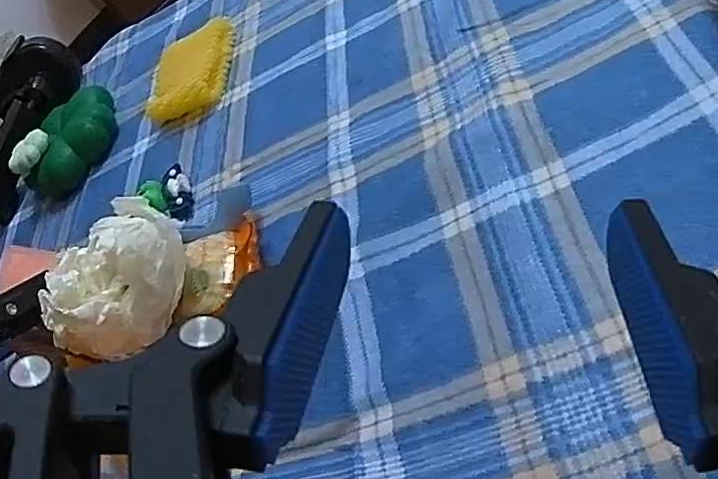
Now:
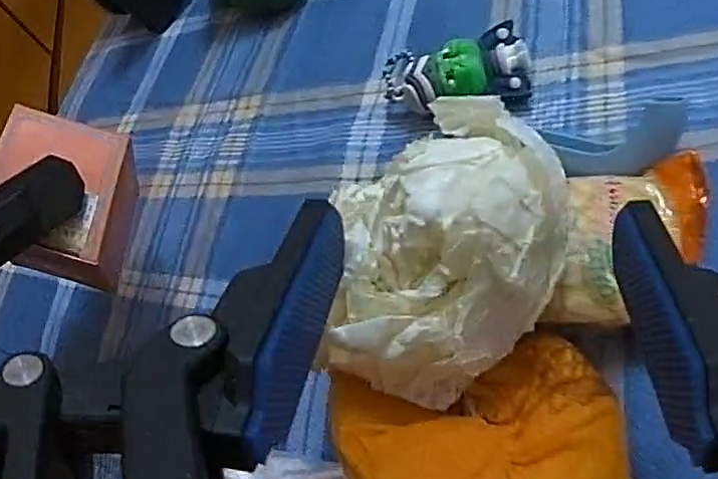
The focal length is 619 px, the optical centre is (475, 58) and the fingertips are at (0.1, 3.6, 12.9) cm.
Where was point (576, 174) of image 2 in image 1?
[193, 239]
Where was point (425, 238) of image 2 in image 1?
[108, 260]
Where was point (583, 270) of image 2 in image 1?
[202, 287]
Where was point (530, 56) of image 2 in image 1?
[190, 183]
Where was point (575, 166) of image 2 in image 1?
[193, 236]
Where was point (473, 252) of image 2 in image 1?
[133, 268]
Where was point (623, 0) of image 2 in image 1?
[244, 132]
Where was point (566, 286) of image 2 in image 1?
[195, 296]
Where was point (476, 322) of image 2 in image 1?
[138, 309]
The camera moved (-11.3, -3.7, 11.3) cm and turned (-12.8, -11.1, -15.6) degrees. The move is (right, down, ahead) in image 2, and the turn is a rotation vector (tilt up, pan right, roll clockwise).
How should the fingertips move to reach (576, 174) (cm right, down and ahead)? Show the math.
Match in image 1: (193, 239)
Lens distortion: too large to triangulate
Depth by eye ≈ 16.6 cm
Right of the camera = (x - centre x) × depth / focal length = (576 - 475) × 16.6 / 619 = 2.7 cm
Down from the camera = (y - centre y) × depth / focal length = (174 - 58) × 16.6 / 619 = 3.1 cm
From the fingertips = (right, down, depth) - fingertips = (2.7, 3.1, 16.6) - (0.1, 3.6, 12.9) = (2.6, -0.5, 3.7) cm
Would closing now pinch that exact spot? no
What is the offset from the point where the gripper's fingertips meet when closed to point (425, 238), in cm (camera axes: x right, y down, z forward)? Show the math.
Match in image 1: (108, 260)
Lens distortion: too large to triangulate
Depth by eye ≈ 11.3 cm
Right of the camera = (x - centre x) × depth / focal length = (425 - 475) × 11.3 / 619 = -0.9 cm
Down from the camera = (y - centre y) × depth / focal length = (238 - 58) × 11.3 / 619 = 3.3 cm
From the fingertips = (right, down, depth) - fingertips = (-0.9, 3.3, 11.3) - (0.1, 3.6, 12.9) = (-1.0, -0.3, -1.6) cm
Would closing now pinch that exact spot? yes
